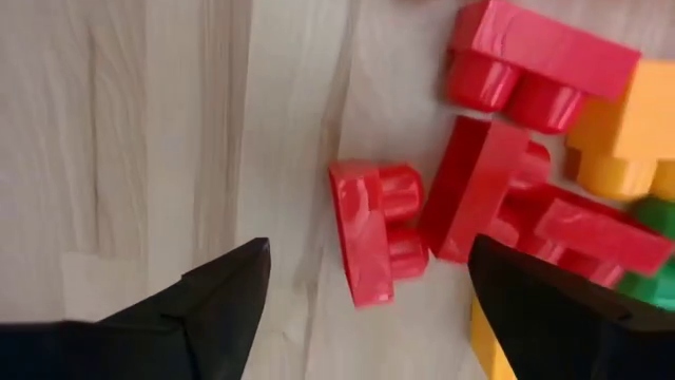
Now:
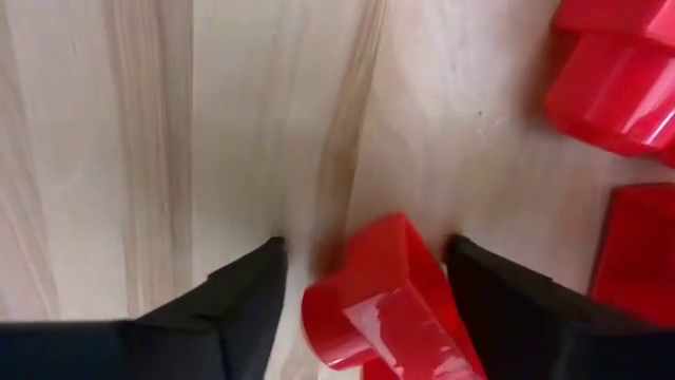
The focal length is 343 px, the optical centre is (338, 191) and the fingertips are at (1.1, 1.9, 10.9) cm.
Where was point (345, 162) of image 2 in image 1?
[335, 127]
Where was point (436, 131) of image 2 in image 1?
[387, 107]
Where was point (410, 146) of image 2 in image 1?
[372, 117]
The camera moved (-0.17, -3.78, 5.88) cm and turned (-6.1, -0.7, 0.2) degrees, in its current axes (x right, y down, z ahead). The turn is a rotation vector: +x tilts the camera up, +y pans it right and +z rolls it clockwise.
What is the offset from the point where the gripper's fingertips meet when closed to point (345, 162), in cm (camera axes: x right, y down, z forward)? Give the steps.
Same point in image 1: (335, 127)
Lens distortion: small
With the camera's turn undone = (335, 127) rotated by (6.1, 0.7, -0.2) degrees = (339, 88)
Shift in y = 88 - 162 = -74 px
Pixels from centre = 88 - 191 = -103 px
Depth = (focal length * move down - pixels from centre * move ahead) / shift = (343 * (-3.78) - (-103) * 5.88) / (-74) = (-1296.54 - (-605.64)) / (-74) = -690.9 / (-74) = 9.3 cm
Right of the camera = (x - centre x) * depth / focal length = (345 - 338) * 9.3 / 343 = 0.2 cm
Down from the camera = (y - centre y) * depth / focal length = (162 - 191) * 9.3 / 343 = -0.8 cm
Offset = (right, down, depth) - fingertips = (0.2, -0.8, 9.3) - (1.1, 1.9, 10.9) = (-0.9, -2.7, -1.6) cm
Would the fingertips close on that exact spot? no
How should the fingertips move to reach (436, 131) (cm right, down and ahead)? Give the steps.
Same point in image 1: (387, 107)
Lens distortion: small
With the camera's turn undone = (387, 107) rotated by (6.1, 0.7, -0.2) degrees = (393, 67)
Shift in y = 67 - 131 = -64 px
Pixels from centre = 67 - 191 = -124 px
Depth = (focal length * move down - pixels from centre * move ahead) / shift = (343 * (-3.78) - (-124) * 5.88) / (-64) = (-1296.54 - (-729.12)) / (-64) = -567.42 / (-64) = 8.9 cm
Right of the camera = (x - centre x) * depth / focal length = (436 - 338) * 8.9 / 343 = 2.5 cm
Down from the camera = (y - centre y) * depth / focal length = (131 - 191) * 8.9 / 343 = -1.6 cm
Offset = (right, down, depth) - fingertips = (2.5, -1.6, 8.9) - (1.1, 1.9, 10.9) = (1.4, -3.5, -2.0) cm
Would the fingertips close on that exact spot? no
